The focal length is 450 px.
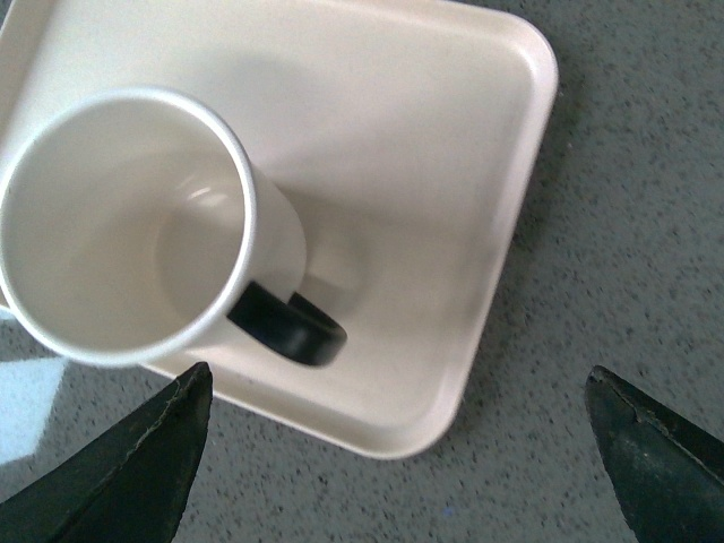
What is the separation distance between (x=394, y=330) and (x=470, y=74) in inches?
5.45

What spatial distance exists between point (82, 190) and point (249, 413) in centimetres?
12.4

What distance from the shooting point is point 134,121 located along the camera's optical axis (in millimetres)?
163

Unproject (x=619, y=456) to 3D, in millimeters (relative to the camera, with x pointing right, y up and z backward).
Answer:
(51, -35, -88)

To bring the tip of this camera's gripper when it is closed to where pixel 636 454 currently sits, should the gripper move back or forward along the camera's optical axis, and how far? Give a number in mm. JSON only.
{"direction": "back", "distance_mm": 17}

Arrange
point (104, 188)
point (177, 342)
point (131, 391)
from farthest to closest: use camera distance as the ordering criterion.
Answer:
point (131, 391)
point (104, 188)
point (177, 342)

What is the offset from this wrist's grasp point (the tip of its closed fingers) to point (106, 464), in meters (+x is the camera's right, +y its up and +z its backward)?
(-0.046, -0.006, 0.033)

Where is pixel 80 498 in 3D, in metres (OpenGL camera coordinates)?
(-0.039, -0.030, -0.061)

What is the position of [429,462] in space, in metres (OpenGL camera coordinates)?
(0.031, -0.086, -0.209)

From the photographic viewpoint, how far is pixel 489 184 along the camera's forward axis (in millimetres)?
223

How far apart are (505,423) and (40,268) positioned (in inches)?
7.88

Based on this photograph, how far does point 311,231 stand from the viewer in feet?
0.755

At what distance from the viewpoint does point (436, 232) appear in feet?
0.732

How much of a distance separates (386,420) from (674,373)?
0.133 metres

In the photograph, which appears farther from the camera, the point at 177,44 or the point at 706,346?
the point at 177,44

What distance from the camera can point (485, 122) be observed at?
0.748 feet

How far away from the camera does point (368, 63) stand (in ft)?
0.787

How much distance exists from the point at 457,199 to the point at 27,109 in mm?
252

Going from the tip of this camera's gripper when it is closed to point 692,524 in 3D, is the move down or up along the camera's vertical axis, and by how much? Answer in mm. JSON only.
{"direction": "down", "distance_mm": 17}

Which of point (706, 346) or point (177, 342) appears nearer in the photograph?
point (177, 342)

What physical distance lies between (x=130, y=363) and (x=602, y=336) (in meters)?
0.196

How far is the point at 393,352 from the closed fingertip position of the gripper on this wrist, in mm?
118

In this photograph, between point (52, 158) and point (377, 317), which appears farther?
point (377, 317)

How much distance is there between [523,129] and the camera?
0.734 feet

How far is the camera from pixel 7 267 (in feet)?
0.494

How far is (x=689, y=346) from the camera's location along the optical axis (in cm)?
20.3

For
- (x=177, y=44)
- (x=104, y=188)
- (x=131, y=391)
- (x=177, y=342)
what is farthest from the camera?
(x=177, y=44)
